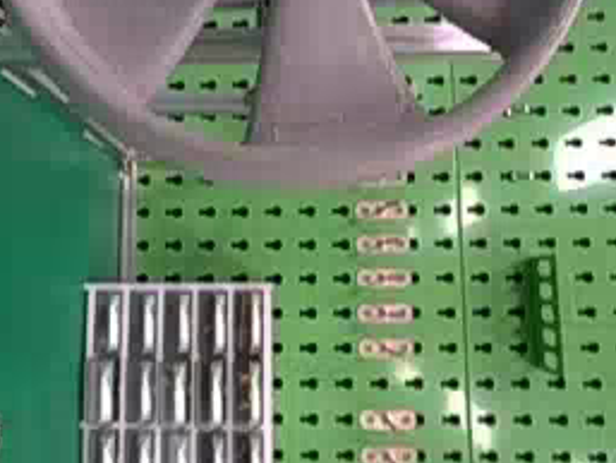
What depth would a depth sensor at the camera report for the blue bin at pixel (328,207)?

not in the image

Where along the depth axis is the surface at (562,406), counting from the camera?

76.8 centimetres

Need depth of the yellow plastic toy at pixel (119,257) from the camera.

not in the image

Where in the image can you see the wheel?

(319,164)

